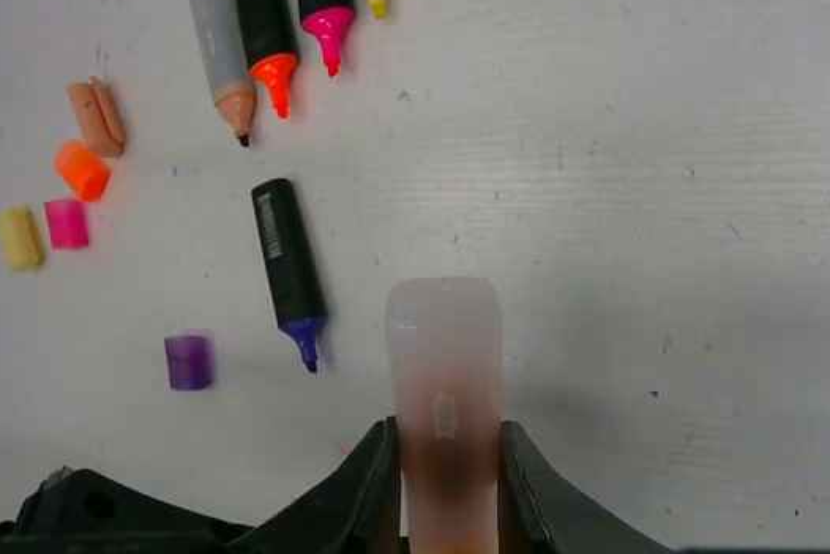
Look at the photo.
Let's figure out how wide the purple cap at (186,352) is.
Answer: Maybe 1.0 inches.
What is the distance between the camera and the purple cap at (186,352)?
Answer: Roughly 13.9 inches from the viewpoint.
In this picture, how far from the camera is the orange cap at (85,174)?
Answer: 14.8 inches.
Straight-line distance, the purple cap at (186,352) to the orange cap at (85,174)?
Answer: approx 5.2 inches
